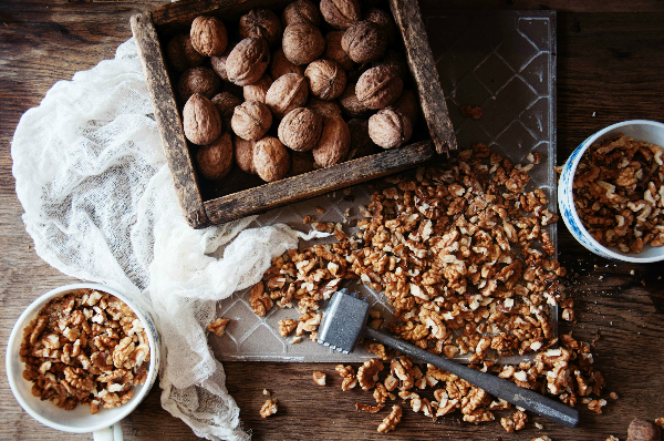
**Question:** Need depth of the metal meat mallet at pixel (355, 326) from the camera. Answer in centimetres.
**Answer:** 47.1 centimetres

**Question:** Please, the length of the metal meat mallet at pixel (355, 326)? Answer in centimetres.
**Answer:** 22.2 centimetres

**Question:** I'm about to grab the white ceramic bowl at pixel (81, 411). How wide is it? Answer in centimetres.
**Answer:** 11.6 centimetres

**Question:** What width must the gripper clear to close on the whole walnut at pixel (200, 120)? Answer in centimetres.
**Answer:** 3.8 centimetres

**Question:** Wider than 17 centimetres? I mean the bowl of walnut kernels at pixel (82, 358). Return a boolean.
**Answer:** false

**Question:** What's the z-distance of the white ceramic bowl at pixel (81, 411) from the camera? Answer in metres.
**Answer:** 0.484 metres

